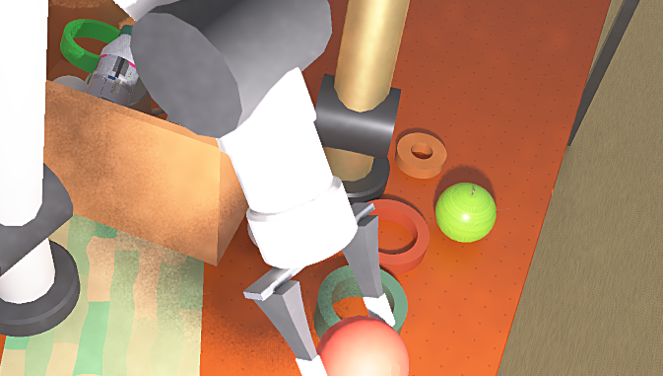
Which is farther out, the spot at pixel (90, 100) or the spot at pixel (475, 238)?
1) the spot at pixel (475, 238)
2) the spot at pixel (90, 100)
1)
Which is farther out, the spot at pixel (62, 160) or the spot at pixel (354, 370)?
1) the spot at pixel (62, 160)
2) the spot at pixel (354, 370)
1)
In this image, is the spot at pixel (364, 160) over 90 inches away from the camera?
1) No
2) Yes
1)
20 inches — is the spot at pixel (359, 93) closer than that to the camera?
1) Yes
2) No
2)
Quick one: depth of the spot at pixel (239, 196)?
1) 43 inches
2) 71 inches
1)
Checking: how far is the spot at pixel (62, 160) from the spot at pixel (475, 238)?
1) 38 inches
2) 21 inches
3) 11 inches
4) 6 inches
2)
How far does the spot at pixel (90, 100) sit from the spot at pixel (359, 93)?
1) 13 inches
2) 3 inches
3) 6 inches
1)
